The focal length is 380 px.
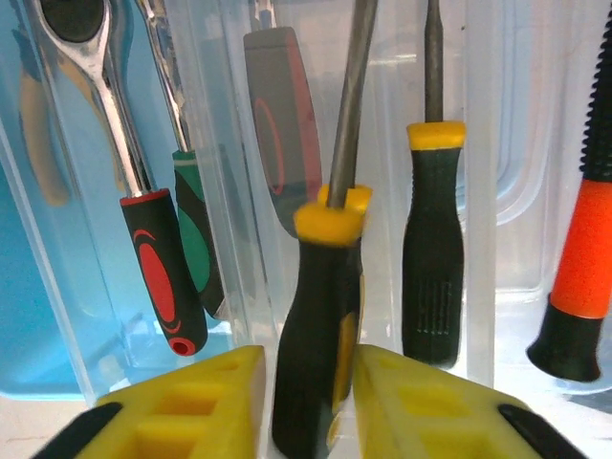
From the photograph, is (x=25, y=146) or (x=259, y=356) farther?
(x=25, y=146)

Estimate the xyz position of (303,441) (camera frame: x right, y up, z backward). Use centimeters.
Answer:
(0.0, -4.8, -8.5)

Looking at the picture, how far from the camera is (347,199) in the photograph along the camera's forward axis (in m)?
0.081

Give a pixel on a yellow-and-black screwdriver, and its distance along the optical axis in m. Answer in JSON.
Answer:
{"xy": [316, 316], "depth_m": 0.081}

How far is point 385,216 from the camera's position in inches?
8.20

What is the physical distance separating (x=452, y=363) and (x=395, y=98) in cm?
13.9

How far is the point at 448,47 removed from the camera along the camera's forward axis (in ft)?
0.581

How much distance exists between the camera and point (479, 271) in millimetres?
209

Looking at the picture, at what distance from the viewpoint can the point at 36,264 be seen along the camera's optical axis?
0.235 m

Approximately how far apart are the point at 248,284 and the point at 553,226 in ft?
0.532

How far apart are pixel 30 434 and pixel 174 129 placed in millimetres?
342

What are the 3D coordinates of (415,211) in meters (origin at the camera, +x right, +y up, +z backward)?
(0.026, 0.004, -0.087)

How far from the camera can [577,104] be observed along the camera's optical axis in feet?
0.581

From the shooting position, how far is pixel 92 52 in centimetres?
12.2

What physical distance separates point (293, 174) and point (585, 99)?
15.5 cm

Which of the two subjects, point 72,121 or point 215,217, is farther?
point 72,121

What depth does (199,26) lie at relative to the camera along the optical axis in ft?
0.381

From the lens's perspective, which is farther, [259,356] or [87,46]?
[87,46]
